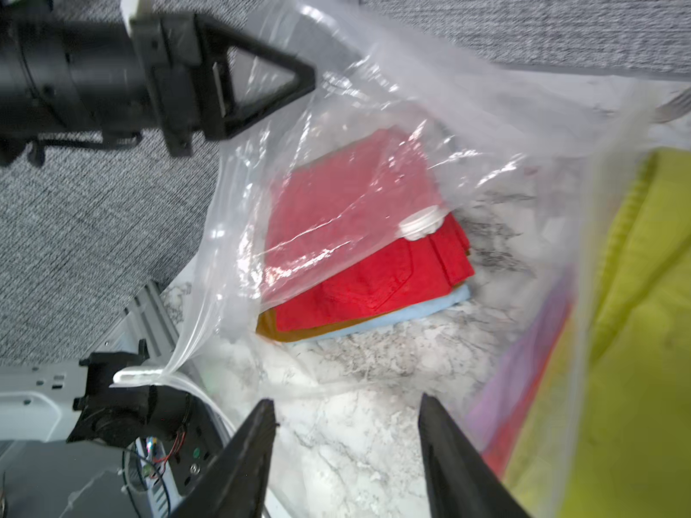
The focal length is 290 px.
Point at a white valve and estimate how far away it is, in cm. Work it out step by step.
Pixel: (421, 225)
Endpoints: (399, 233), (448, 212)
Apparent span = √((448 - 399)² + (233 - 212)²) = 53 px
Real span ≈ 4.4 cm
Depth = focal length · real span / apparent span = 290 · 4.4 / 53 = 24.1 cm
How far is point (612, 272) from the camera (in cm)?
20.7
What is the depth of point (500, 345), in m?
0.320
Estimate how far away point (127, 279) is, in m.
0.619
